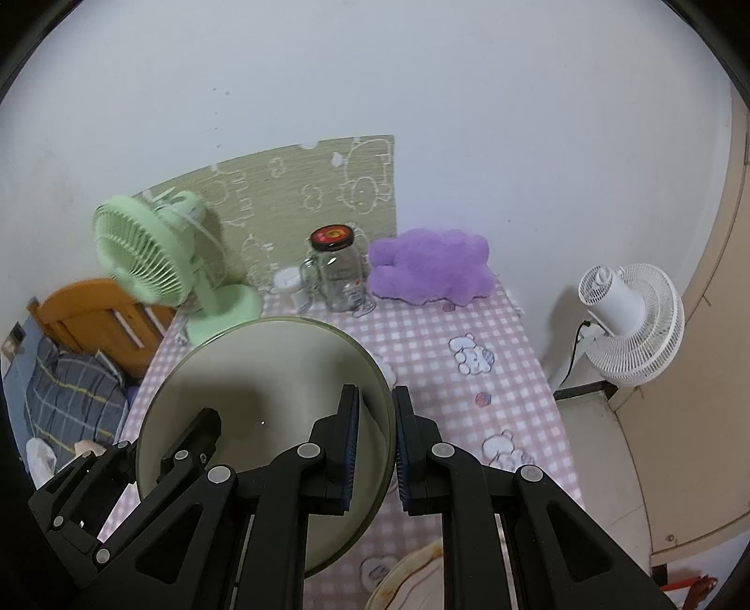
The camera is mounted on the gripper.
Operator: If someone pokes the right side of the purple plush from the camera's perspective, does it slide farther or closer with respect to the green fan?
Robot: closer
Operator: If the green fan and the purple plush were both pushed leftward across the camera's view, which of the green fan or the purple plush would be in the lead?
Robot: the green fan
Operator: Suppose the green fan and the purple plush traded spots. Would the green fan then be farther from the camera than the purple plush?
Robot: yes
